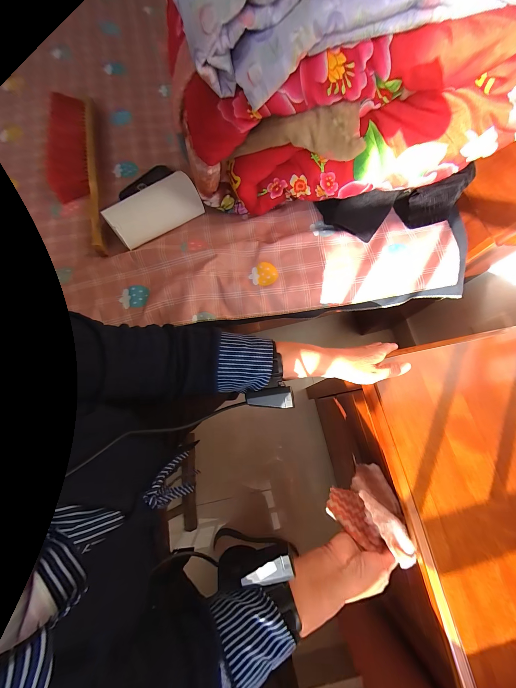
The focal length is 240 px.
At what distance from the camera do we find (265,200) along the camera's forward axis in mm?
417

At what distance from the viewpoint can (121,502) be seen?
0.806ft

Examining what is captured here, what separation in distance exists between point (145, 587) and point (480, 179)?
736 millimetres

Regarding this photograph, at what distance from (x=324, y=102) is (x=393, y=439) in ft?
1.512

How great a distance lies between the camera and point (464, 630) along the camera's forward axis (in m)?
0.301

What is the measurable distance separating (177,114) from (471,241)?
56.5 cm

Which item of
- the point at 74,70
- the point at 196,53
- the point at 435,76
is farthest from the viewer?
the point at 74,70

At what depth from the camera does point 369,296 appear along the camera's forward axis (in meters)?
0.425

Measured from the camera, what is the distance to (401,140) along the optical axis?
0.344m

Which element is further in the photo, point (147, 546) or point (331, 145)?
point (331, 145)

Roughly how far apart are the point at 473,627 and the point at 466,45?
678 millimetres

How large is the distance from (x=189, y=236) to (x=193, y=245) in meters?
0.024

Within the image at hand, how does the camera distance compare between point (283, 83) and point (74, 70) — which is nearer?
point (283, 83)

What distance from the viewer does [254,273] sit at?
1.384 ft

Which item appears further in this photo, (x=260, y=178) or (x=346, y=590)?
(x=260, y=178)

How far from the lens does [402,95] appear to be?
1.061 ft

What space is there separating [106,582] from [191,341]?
24.8cm

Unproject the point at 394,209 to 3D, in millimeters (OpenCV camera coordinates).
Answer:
(250, -245, 436)

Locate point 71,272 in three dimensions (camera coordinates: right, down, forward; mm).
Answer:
(-323, -124, 414)

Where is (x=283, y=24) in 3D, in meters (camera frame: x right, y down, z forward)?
(0.026, -0.327, 0.244)

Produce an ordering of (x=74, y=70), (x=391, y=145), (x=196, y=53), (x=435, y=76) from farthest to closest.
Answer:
(x=74, y=70), (x=391, y=145), (x=435, y=76), (x=196, y=53)

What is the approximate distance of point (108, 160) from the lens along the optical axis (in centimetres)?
49.6

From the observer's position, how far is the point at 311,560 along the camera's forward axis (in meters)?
0.330
